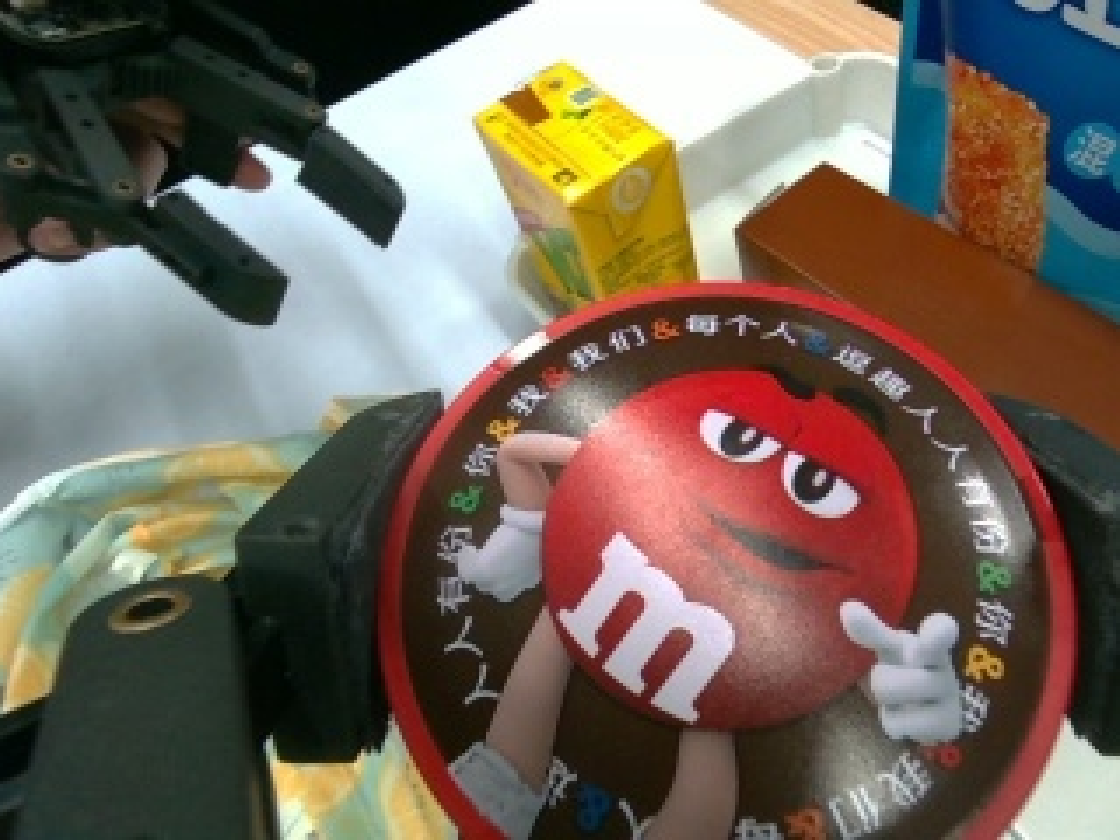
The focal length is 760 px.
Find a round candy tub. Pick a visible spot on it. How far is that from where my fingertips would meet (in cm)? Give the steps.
Where the fingertips would meet: pixel (716, 464), depth ≈ 11.2 cm
Round candy tub: pixel (729, 579), depth ≈ 7.3 cm
Ahead = object depth − fingertip depth = 7.3 − 11.2 = -3.9 cm
Right of the fingertips ≈ -0.2 cm
Down from the fingertips ≈ 0.9 cm
Straight-line distance = √(ahead² + right² + down²) = √((-3.9)² + (-0.2)² + 0.9²) = 4.0 cm
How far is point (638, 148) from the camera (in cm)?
23.3
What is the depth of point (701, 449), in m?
0.079
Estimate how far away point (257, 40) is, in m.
0.258
